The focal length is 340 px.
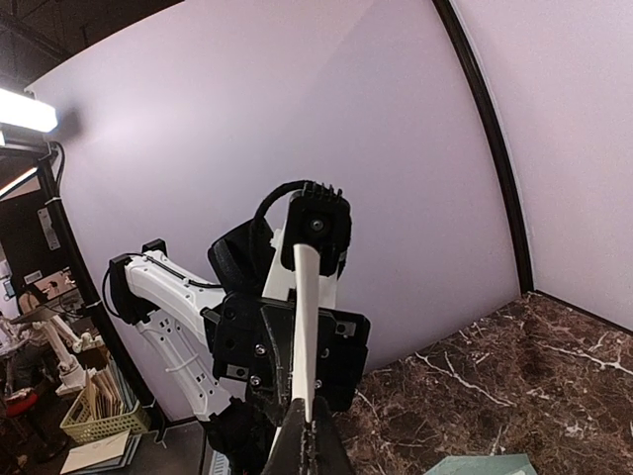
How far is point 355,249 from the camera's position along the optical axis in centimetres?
71.8

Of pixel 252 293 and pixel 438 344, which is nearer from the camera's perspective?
pixel 252 293

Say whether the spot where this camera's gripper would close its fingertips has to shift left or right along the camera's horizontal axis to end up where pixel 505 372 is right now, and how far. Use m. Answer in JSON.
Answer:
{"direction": "right", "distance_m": 0.367}

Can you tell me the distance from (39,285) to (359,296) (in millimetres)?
808

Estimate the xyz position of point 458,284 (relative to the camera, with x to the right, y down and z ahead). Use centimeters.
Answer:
(36.6, 11.1, 76.0)

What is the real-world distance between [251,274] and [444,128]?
624 millimetres

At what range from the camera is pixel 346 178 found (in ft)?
2.281

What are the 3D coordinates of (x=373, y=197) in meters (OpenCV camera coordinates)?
(0.141, -0.087, 0.707)

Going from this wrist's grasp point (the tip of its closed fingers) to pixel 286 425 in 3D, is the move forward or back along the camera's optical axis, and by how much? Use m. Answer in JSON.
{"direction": "back", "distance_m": 0.018}

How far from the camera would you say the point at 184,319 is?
37.9 cm

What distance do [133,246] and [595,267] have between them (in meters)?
0.976

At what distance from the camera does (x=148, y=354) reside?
0.703m

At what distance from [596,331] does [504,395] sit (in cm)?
24.5

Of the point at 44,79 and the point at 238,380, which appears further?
the point at 44,79

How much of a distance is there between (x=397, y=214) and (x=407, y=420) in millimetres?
421

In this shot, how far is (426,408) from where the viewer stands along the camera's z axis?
1.745ft

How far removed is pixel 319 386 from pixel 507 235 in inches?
29.97

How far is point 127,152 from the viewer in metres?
0.632

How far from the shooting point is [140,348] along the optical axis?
69.9cm

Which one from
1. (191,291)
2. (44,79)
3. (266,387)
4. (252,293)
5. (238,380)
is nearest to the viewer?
(266,387)

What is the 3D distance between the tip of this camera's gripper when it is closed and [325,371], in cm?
12.4

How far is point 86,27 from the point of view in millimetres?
1977

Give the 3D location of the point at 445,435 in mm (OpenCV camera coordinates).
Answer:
(222, 317, 450)

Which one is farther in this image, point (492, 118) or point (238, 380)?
point (492, 118)

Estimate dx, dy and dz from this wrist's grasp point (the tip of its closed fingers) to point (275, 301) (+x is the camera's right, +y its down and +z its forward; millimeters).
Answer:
(-21, -11, 122)

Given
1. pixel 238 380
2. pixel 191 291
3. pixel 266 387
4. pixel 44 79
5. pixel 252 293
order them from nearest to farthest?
1. pixel 266 387
2. pixel 238 380
3. pixel 252 293
4. pixel 191 291
5. pixel 44 79

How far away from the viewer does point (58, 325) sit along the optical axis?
1.014 m
